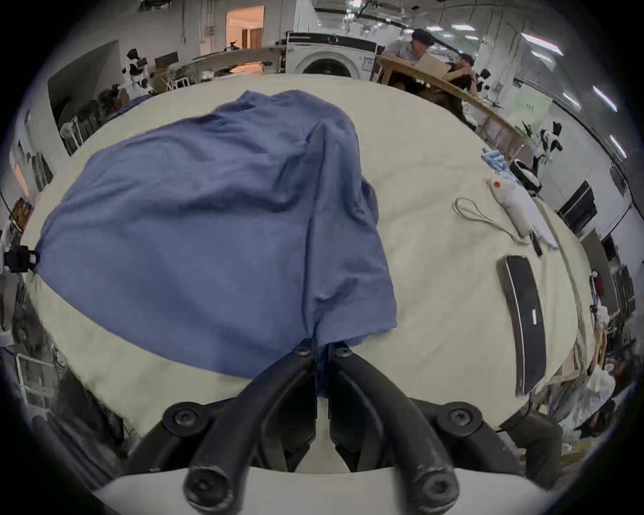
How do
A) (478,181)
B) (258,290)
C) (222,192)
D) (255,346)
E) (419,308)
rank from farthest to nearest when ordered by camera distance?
(478,181)
(222,192)
(258,290)
(255,346)
(419,308)

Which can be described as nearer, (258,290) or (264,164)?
(258,290)

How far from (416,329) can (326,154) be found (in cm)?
22.1

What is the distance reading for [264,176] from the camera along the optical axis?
221 millimetres

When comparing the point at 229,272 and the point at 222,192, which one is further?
the point at 222,192

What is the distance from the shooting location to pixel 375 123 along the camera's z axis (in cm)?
27.6

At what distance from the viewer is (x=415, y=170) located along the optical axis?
0.687 feet

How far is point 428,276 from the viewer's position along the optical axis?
13.7 centimetres

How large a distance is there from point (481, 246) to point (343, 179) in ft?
0.587

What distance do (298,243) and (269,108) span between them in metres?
0.302

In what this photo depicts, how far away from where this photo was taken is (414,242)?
15.1 cm

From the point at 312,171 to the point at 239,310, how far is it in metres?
0.185

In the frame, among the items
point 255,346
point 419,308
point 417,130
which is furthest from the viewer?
point 417,130

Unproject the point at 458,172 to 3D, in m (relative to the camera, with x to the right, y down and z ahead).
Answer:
(0.222, -0.138, 0.237)

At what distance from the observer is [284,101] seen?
30.0 centimetres

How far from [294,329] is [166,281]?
15.7 cm

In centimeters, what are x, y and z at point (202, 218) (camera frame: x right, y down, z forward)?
(-14.5, -4.8, 20.1)

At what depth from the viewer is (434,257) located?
0.480ft

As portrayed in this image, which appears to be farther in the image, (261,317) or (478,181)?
(478,181)

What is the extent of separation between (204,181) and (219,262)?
0.409ft

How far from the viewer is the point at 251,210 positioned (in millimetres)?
209

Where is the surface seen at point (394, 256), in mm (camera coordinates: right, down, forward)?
(58, -1, 145)

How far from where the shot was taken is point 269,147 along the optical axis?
0.245m
